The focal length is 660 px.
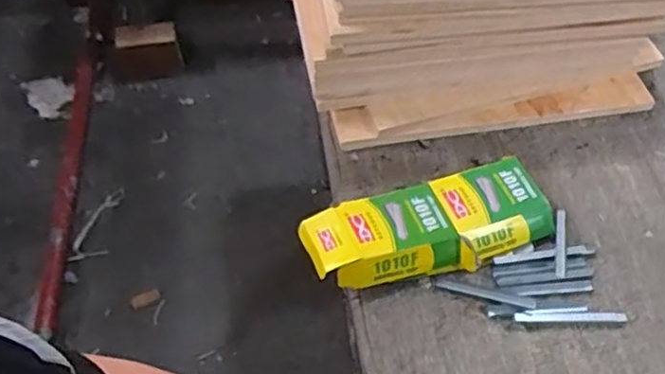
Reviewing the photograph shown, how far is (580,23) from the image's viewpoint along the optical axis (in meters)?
0.70

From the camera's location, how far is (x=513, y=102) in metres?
0.79

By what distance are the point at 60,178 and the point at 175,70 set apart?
0.40 metres

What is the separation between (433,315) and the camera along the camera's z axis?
0.64 m

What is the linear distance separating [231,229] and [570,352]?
87.9 centimetres

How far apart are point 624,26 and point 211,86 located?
1.08 metres

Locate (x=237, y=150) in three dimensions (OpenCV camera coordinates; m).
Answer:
(-0.201, -0.079, 1.477)

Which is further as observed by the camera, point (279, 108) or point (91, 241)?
point (279, 108)

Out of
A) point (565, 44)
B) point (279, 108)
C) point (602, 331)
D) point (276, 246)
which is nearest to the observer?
point (602, 331)

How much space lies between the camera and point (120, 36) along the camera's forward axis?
1618mm

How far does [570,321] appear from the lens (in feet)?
2.05

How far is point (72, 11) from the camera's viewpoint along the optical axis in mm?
1731

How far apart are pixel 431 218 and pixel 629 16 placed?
0.32 m

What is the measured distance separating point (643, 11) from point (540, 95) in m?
0.16

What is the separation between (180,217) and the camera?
1398mm

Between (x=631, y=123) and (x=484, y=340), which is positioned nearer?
(x=484, y=340)

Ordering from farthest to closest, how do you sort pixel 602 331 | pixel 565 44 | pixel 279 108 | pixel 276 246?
pixel 279 108 > pixel 276 246 > pixel 565 44 > pixel 602 331

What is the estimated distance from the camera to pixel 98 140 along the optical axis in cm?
151.9

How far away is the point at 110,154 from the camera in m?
1.48

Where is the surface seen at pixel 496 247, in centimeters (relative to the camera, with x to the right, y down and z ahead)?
(17.0, 6.3, 66.9)

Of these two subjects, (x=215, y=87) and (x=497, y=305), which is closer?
(x=497, y=305)

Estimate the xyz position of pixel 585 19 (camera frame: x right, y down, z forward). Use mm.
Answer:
(276, -183, 694)

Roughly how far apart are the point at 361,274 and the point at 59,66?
1.26 meters
